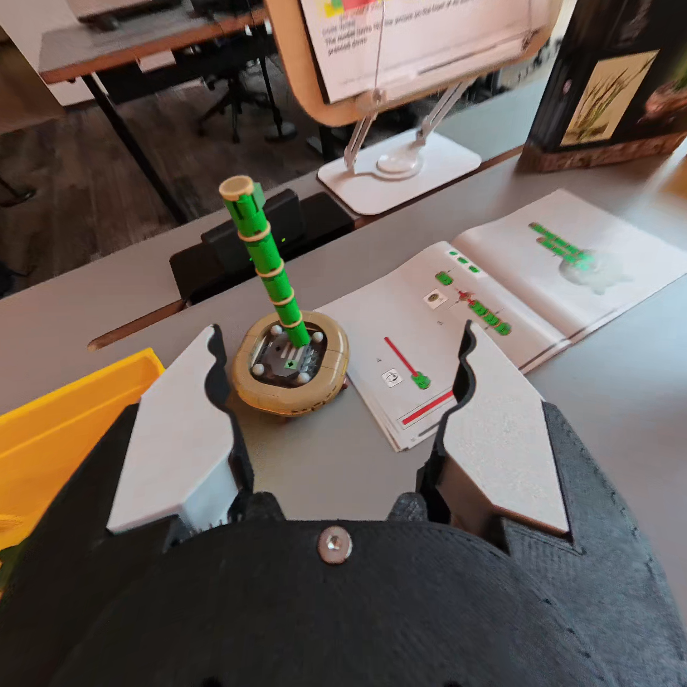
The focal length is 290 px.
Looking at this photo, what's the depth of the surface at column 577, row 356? 26.7cm
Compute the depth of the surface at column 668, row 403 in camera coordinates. 23.7cm
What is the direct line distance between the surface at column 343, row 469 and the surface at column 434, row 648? 20.9cm
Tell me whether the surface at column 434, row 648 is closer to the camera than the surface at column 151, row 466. yes
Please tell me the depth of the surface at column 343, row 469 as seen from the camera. 23.8cm
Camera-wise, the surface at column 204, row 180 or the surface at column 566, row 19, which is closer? the surface at column 204, row 180
